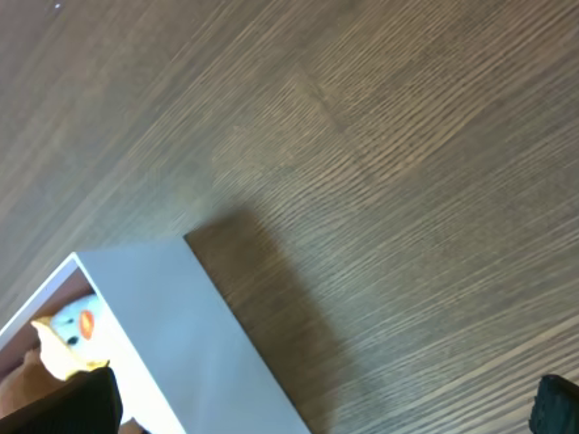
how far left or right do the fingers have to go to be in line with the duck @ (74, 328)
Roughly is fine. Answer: left by 7 inches
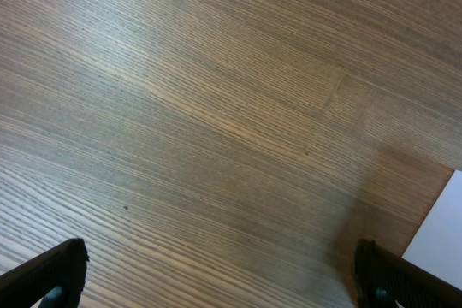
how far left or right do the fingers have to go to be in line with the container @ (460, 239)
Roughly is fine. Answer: right by 10 inches
